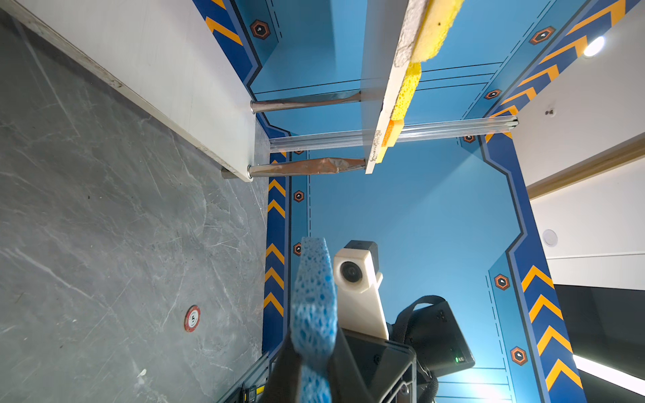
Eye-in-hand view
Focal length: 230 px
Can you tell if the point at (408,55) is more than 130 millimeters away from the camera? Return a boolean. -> True
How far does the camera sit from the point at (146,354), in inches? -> 12.4 inches
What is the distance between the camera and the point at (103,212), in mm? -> 266 millimeters
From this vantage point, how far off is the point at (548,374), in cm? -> 65.7 centimeters
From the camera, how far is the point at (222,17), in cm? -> 50.2 centimeters
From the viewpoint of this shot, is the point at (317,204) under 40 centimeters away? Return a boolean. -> False
